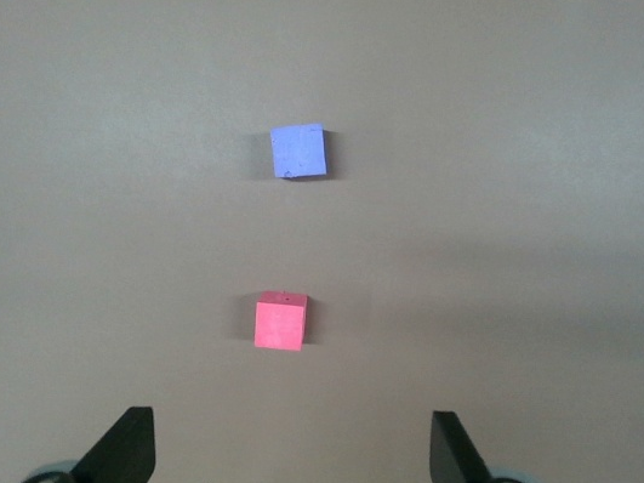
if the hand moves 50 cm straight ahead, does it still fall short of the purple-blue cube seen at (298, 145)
no

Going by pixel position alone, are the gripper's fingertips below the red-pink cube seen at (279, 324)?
Yes.

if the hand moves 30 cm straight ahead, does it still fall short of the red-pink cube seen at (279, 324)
yes

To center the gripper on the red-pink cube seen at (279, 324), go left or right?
Going by the photo, left.

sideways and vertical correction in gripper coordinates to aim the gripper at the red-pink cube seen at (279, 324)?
It's 4.5 cm left and 5.7 cm down.

